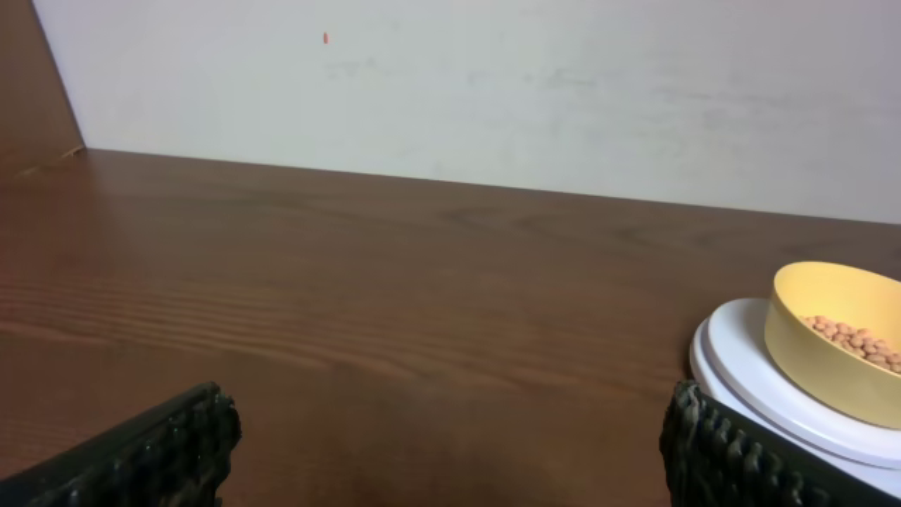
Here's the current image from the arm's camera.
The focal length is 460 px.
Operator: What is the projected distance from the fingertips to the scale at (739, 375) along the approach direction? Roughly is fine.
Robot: 15 cm
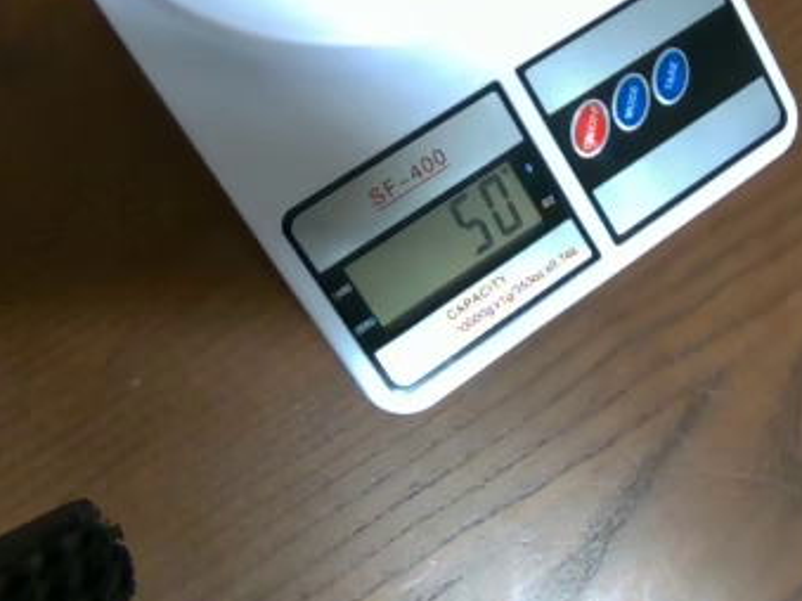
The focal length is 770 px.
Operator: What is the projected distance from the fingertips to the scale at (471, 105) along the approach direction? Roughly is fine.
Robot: 13 cm
